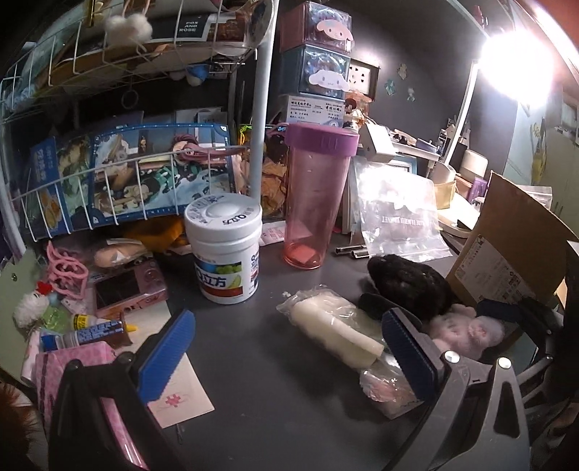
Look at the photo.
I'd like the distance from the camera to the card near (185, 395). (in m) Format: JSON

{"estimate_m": 0.133}

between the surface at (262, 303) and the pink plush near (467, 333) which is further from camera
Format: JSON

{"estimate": "surface at (262, 303)"}

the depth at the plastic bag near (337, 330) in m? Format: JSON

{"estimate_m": 0.171}

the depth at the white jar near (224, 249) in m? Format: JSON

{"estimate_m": 0.178}

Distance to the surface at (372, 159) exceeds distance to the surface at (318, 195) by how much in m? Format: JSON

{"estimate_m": 0.080}

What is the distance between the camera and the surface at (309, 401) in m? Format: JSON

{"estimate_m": 0.146}

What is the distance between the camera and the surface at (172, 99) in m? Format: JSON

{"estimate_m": 0.312}

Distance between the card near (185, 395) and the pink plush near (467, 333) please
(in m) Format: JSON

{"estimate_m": 0.238}

